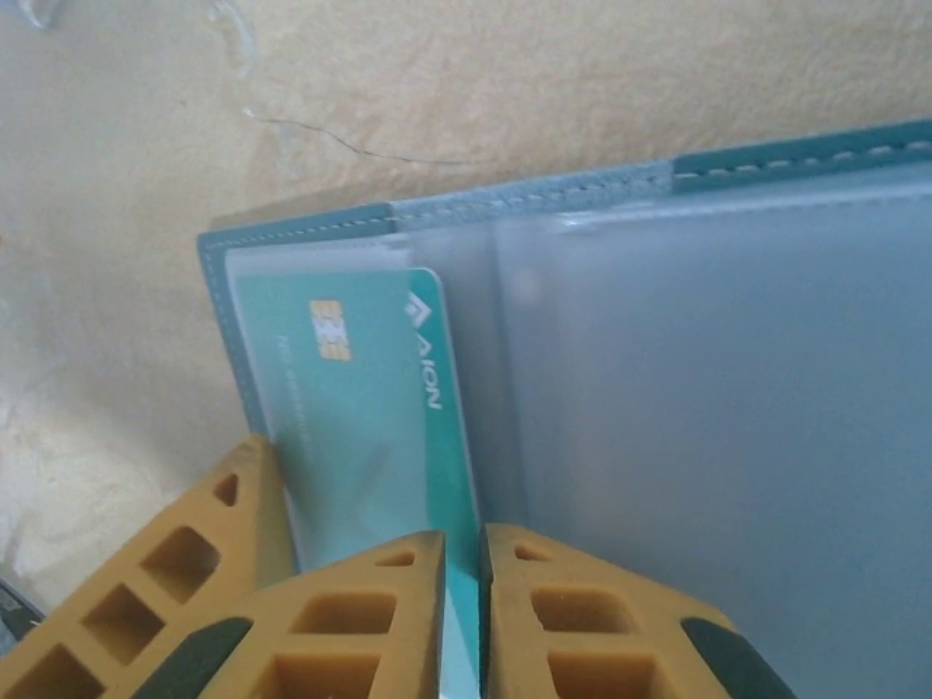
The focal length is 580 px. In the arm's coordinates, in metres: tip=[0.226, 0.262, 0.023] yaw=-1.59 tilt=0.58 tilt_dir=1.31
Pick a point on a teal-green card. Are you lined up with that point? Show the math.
Teal-green card: pixel (366, 423)
Going straight down, the gripper lands at: (478, 541)
Offset right in the picture: about -0.023 m
Offset up in the picture: about 0.017 m
Picture right, in the arm's axes = (cos(yaw), sin(yaw)) = (cos(-1.59), sin(-1.59)) = (-0.019, -1.000)
Picture up, in the arm's axes = (-sin(yaw), cos(yaw)) = (1.000, -0.019)
Move = offset right * picture right + offset up * picture up = -0.023 * (-0.019, -1.000) + 0.017 * (1.000, -0.019) = (0.017, 0.023) m
Target = tip + move = (0.226, 0.262) + (0.017, 0.023) = (0.243, 0.285) m
Distance to move = sqrt(0.017^2 + 0.023^2) = 0.029 m
Lined up (within 0.02 m)? 0.029 >= 0.02, so no
